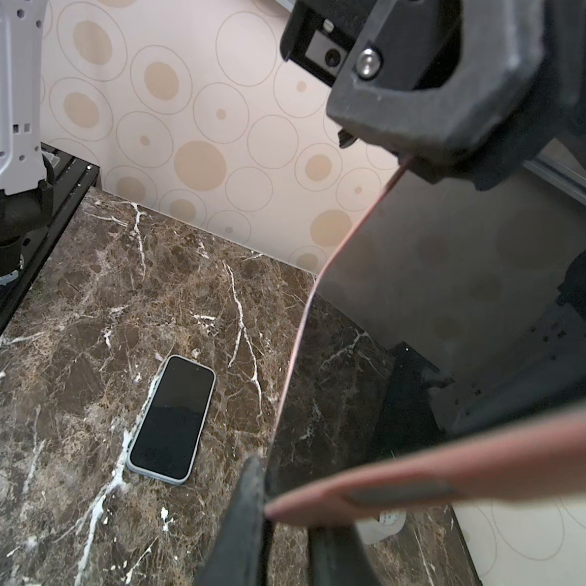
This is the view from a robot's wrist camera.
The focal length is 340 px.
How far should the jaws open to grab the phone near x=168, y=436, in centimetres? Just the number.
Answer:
7.5
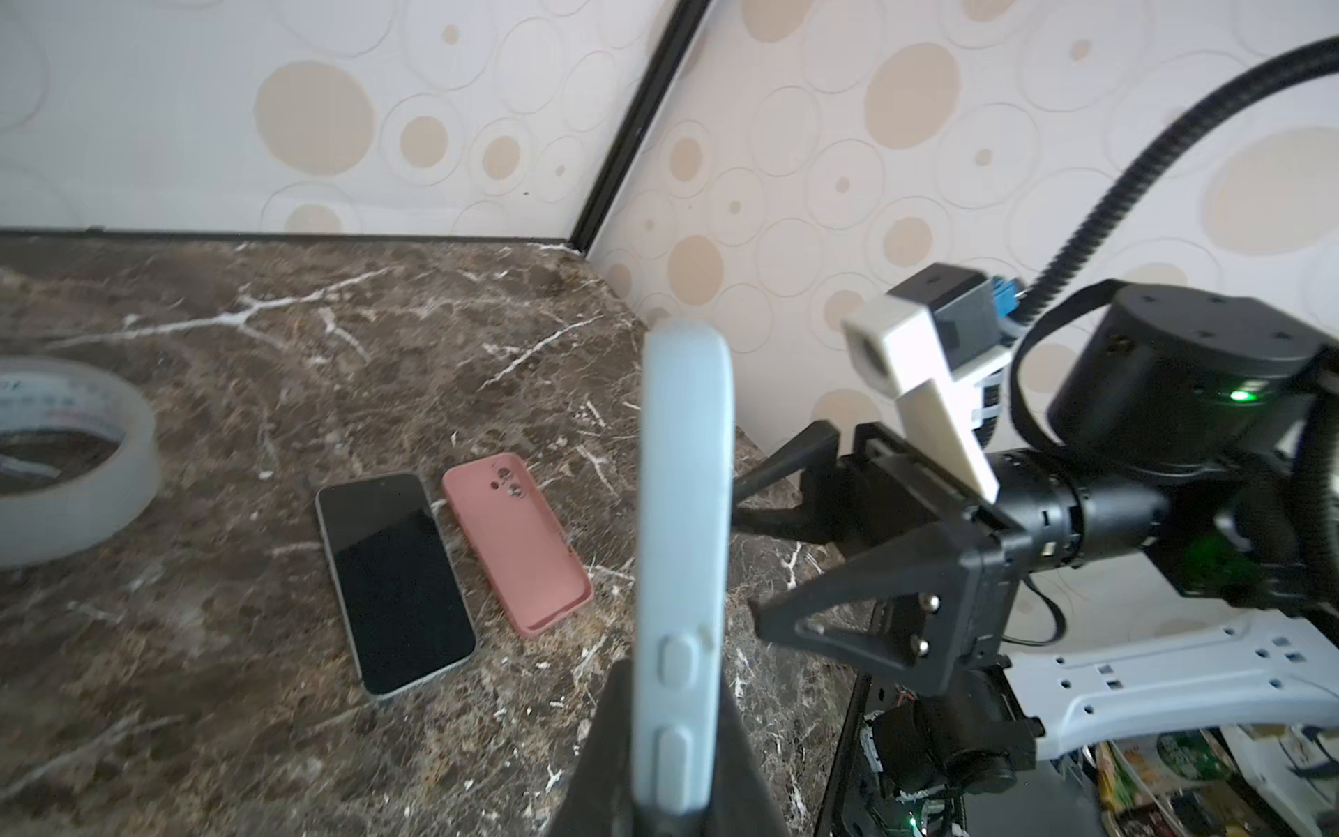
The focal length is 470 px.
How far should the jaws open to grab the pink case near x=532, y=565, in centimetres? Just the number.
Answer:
7.4
